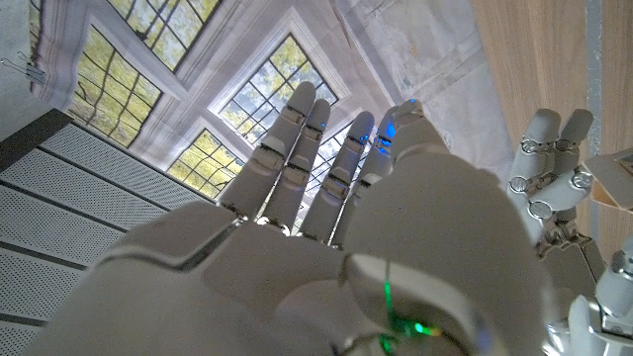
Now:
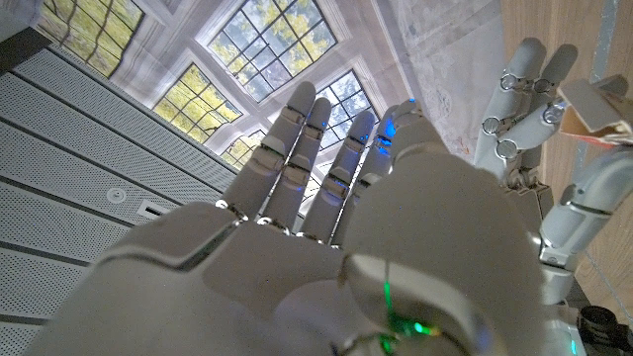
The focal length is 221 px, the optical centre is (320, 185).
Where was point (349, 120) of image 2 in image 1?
hidden
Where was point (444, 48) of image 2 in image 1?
[439, 94]
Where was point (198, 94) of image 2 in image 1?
[209, 155]
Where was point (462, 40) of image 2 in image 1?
[454, 85]
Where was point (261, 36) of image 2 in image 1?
[268, 100]
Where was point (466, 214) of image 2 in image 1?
on the gripper
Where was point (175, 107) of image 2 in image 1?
[188, 167]
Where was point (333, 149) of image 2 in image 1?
hidden
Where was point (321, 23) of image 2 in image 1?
[322, 85]
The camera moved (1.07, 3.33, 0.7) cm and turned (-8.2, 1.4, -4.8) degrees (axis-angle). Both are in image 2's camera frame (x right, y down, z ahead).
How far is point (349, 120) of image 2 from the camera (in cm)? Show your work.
Match in image 1: hidden, so can't triangulate
Depth by eye ≈ 63.8 cm
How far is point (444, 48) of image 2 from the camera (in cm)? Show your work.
Match in image 1: (439, 94)
Lens distortion: small, but non-square pixels can throw off triangulation
Depth by eye ≈ 49.9 cm
